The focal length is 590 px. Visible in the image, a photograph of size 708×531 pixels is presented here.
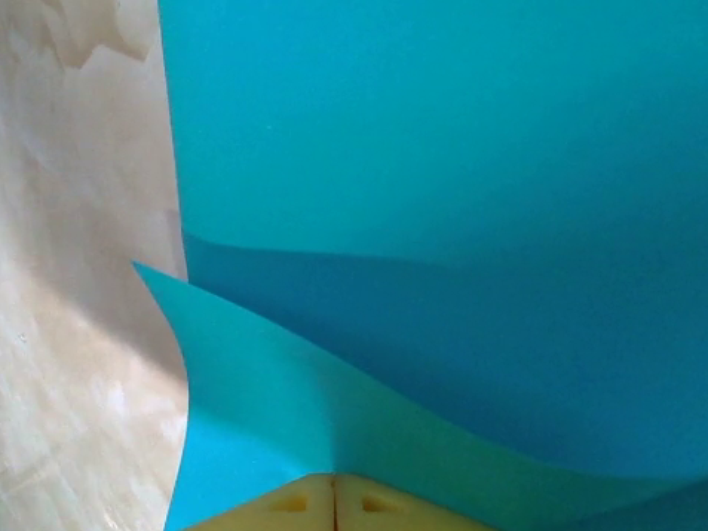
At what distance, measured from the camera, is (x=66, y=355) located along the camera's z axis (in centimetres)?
16.8

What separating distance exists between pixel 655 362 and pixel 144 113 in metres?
0.092

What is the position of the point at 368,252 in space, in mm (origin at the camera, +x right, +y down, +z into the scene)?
(2, -2, 78)

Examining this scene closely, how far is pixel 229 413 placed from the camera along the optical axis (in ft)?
0.355

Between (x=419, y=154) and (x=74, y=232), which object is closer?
(x=419, y=154)

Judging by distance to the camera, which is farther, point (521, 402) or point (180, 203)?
point (180, 203)

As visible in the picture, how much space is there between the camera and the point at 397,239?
74 millimetres

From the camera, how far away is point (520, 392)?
2.65 inches

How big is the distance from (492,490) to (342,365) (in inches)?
1.04

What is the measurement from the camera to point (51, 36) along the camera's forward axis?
0.125m

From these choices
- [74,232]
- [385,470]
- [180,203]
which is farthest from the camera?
[74,232]

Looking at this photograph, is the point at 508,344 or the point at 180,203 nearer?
the point at 508,344

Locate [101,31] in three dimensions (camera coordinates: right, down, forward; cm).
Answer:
(-4.8, -4.5, 11.0)

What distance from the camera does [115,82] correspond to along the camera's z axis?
0.111 m

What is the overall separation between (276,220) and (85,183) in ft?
0.221

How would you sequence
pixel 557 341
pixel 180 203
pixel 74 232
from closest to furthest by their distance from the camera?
pixel 557 341 < pixel 180 203 < pixel 74 232

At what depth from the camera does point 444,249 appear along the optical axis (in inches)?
2.75

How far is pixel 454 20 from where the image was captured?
6.2cm

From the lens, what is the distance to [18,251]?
0.575 ft

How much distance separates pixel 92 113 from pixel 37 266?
0.068m

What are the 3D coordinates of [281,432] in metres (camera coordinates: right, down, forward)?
(-0.013, 0.029, 0.099)

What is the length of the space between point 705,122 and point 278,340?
6.5 centimetres

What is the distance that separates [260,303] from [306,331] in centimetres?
1.1
